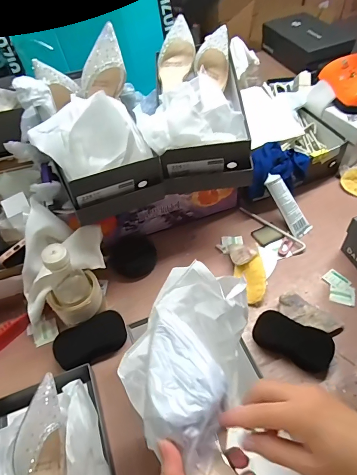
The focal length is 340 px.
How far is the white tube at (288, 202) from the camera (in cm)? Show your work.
Edge pixels: (268, 175), (305, 234)
True size ~ 15.0 cm
Size in the image = sqrt((305 - 268)**2 + (234 - 175)**2) = 70 px
Distance from the camera = focal length * true size / size in the image = 340 * 15.0 / 70 = 72.9 cm
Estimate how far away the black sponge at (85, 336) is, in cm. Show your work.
Edge pixels: (54, 358), (125, 324)
True size ~ 13.8 cm
Size in the image = sqrt((125 - 54)**2 + (358 - 324)**2) = 79 px
Distance from the camera = focal length * true size / size in the image = 340 * 13.8 / 79 = 59.4 cm
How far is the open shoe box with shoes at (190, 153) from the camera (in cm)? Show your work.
Edge pixels: (177, 37), (177, 194)
True size ~ 29.3 cm
Size in the image = 194 - 37 = 157 px
Distance from the camera = focal length * true size / size in the image = 340 * 29.3 / 157 = 63.5 cm
